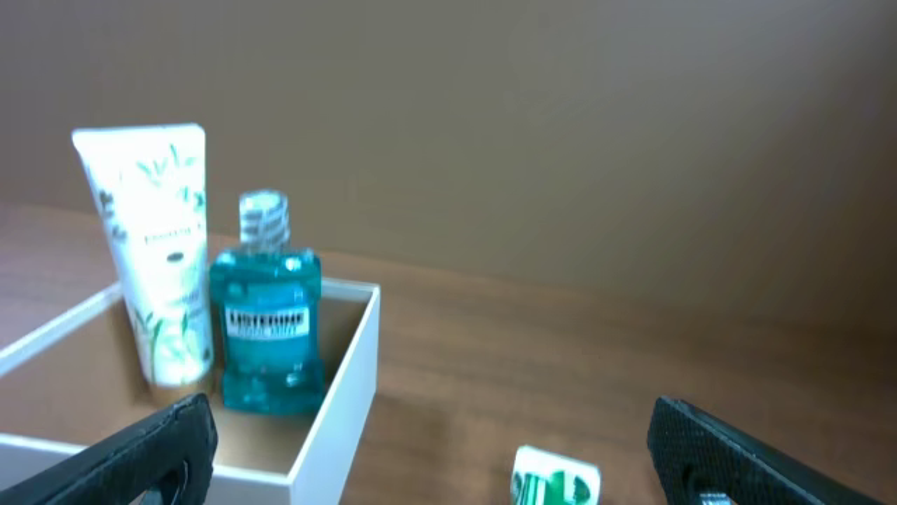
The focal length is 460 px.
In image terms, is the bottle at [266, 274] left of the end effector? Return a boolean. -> true
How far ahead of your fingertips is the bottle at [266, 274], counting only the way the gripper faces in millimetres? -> Close to 201 mm.
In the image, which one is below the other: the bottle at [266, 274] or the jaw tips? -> In the image, the jaw tips are below the bottle at [266, 274].
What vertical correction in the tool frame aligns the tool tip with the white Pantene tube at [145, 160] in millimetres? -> 4 mm up relative to the gripper axis.
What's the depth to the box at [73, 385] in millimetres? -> 295 mm, roughly.
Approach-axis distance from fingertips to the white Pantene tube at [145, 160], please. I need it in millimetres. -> The white Pantene tube at [145, 160]: 212 mm.
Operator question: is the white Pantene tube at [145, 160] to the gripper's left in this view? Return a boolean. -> true
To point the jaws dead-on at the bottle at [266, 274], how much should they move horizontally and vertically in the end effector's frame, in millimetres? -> You'd move 121 mm left and 71 mm down.
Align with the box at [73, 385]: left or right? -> Pretty sure it's left.
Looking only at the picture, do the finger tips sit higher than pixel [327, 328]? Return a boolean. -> False.
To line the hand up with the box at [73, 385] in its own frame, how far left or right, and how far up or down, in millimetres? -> Move 244 mm left and 131 mm down.
